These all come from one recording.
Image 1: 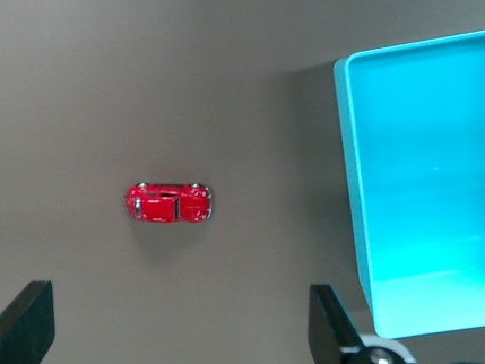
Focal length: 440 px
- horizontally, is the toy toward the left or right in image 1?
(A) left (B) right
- A
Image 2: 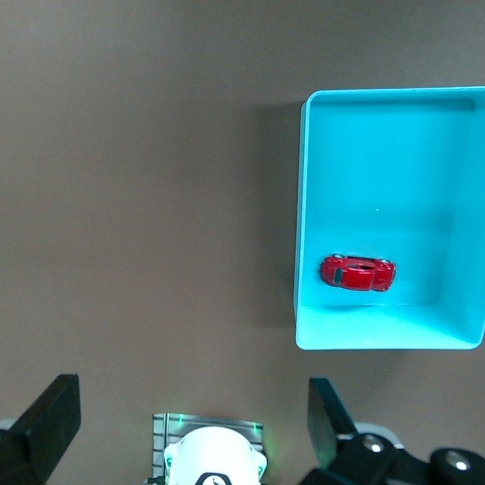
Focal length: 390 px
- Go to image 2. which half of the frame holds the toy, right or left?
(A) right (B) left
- A
